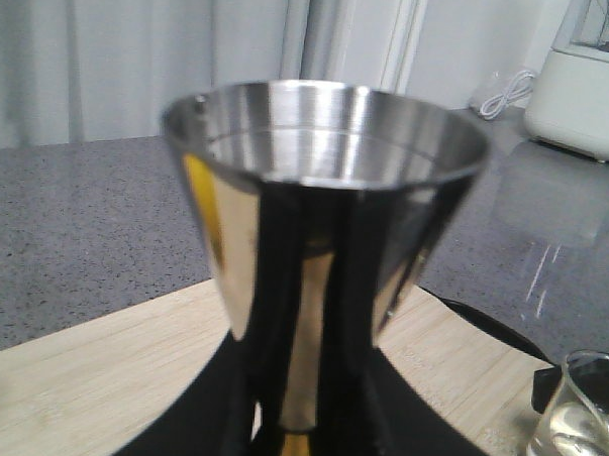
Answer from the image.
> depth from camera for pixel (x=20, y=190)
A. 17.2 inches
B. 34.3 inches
A.
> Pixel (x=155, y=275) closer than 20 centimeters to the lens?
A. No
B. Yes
A.
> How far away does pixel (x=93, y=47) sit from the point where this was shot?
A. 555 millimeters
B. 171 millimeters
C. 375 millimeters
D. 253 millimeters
A.
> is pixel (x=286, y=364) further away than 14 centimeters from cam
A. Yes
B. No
B.
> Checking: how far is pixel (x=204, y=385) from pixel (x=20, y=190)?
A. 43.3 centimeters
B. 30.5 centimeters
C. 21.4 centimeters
A.
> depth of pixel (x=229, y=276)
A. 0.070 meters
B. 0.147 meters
A.
